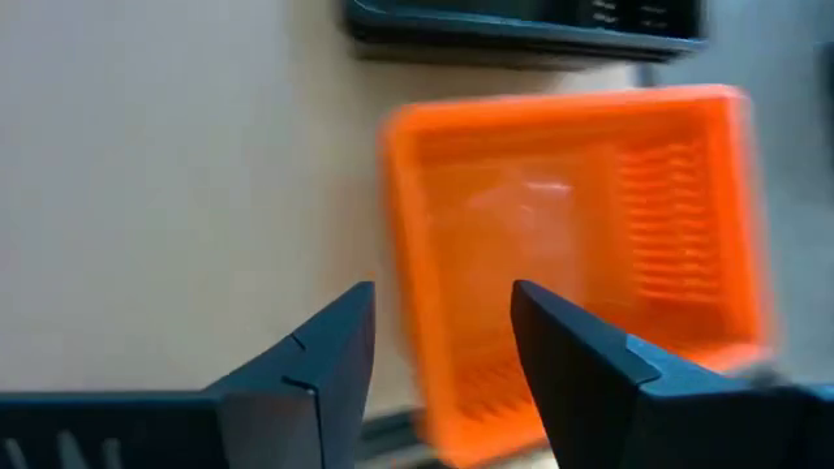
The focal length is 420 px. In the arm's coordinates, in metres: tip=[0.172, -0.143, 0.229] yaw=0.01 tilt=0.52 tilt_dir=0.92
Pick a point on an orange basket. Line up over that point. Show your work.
Orange basket: at (577, 193)
Spot straight below the gripper: (328, 271)
Gap right in the image ~ 0.227 m
Gap up in the image ~ 0.071 m
Image right, in the arm's axes = (cos(yaw), sin(yaw)) = (cos(0.01), sin(0.01)) = (1.000, 0.010)
Image up, in the arm's axes = (-sin(yaw), cos(yaw)) = (-0.010, 1.000)
Move = gap right * image right + gap up * image up = 0.227 * (1.000, 0.010) + 0.071 * (-0.010, 1.000) = (0.226, 0.073) m
Goal = tip + move = (0.172, -0.143) + (0.226, 0.073) = (0.398, -0.070) m
Length of the move = sqrt(0.226**2 + 0.073**2) = 0.237 m
Lined up before the move (within 0.02 m)? 0.237 >= 0.02, so no
